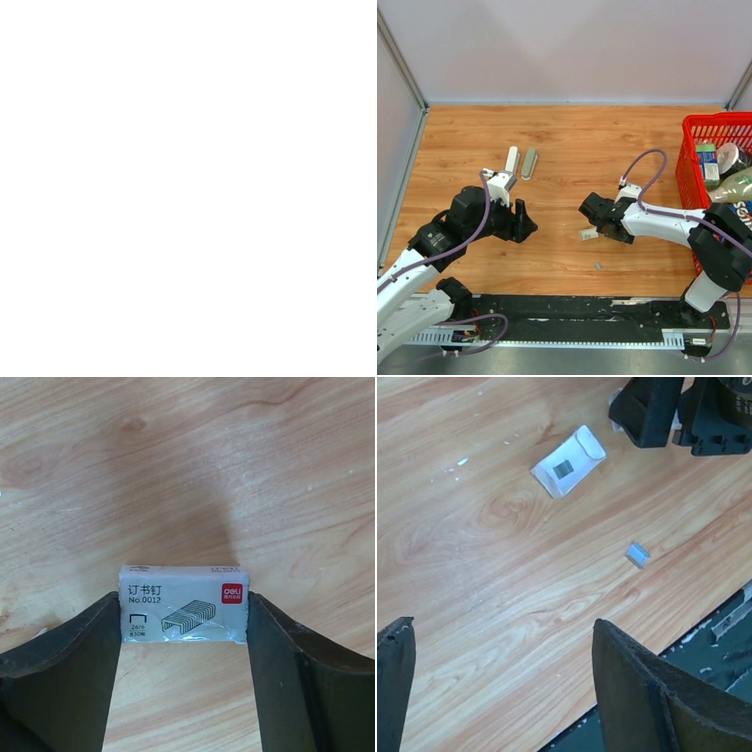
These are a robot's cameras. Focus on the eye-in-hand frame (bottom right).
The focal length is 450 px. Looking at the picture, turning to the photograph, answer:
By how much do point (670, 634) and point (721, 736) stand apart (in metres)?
0.343

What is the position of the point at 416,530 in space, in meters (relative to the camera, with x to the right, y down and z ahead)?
(-0.101, -0.023, 0.298)

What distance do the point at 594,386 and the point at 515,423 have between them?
82 millimetres

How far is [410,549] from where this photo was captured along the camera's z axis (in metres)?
0.296

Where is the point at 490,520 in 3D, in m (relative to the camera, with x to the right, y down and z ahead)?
(-0.054, -0.032, 0.326)

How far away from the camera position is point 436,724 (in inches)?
11.66

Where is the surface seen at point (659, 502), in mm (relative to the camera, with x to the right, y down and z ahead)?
(80, -53, 403)

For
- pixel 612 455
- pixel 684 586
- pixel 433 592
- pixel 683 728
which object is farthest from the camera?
pixel 684 586

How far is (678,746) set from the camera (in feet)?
0.258

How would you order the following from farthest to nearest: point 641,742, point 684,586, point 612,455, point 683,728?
point 684,586
point 612,455
point 641,742
point 683,728

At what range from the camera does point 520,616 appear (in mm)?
332

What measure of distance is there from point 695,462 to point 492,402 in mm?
197

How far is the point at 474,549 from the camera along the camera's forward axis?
31.8 cm

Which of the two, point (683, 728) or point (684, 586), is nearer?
point (683, 728)

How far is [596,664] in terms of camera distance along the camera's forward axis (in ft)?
0.468

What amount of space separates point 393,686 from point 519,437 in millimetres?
263

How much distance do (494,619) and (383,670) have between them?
0.221m

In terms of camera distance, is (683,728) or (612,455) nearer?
(683,728)

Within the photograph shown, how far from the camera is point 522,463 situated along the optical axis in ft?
1.121

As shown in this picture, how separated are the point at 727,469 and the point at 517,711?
0.294 meters

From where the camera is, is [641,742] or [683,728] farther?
[641,742]

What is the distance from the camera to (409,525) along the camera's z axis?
0.296 metres

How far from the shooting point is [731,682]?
422mm
